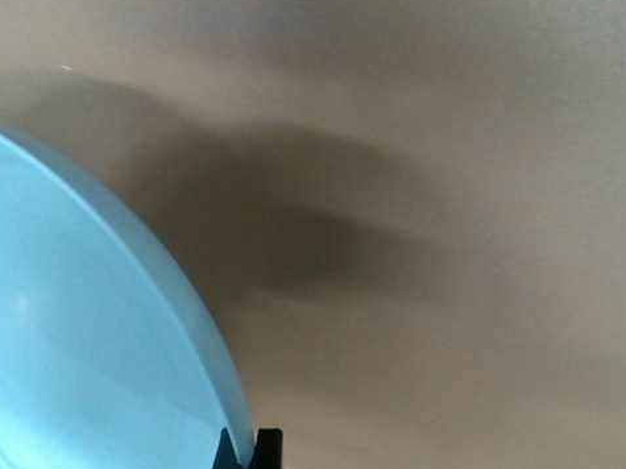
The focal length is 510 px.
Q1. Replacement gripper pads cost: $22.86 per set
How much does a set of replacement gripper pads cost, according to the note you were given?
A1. A set of replacement gripper pads costs $22.86.

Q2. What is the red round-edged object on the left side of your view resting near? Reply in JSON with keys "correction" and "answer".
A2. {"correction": "The round-edged object on the left is light blue, not red.", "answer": "It is near a plain brownish surface with shadows on it."}

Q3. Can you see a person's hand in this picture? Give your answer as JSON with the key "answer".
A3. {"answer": "no"}

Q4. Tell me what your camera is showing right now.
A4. A light blue object with a curved rim fills the lower left, with small black tips at the bottom edge and soft dark shadows across a plain brownish surface.

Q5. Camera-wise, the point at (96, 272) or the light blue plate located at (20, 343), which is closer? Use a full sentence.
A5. The nearer to the camera, of the point at (96, 272) and the light blue plate located at (20, 343), is the point at (96, 272).

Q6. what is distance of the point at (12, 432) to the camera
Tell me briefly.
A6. The point at (12, 432) is at a depth of 0.192 metres.

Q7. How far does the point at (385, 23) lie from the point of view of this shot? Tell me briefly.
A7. The depth of the point at (385, 23) is 0.184 metres.

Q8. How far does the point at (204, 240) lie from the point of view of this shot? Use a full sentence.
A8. The estimated depth of the point at (204, 240) from the camera is 0.246 metres.

